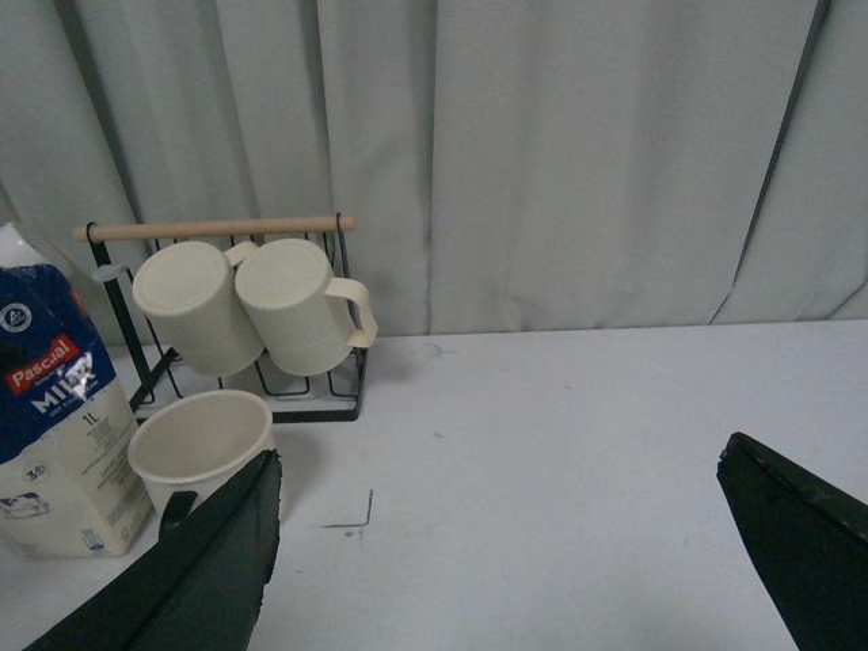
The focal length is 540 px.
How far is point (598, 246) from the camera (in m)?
0.563
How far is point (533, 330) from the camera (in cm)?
64.0
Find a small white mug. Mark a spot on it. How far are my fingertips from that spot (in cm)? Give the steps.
Where the fingertips would meet: at (476, 453), depth ≈ 10.0 cm
Small white mug: at (290, 292), depth ≈ 40.9 cm
Forward = object depth − fingertip depth = 40.9 − 10.0 = 30.9 cm
Right of the fingertips ≈ -11.7 cm
Down from the fingertips ≈ -5.3 cm
Straight-line distance = √(forward² + right² + down²) = √(30.9² + (-11.7)² + (-5.3)²) = 33.5 cm
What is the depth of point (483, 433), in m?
0.492
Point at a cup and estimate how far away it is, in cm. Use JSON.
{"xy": [182, 288], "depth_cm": 41.1}
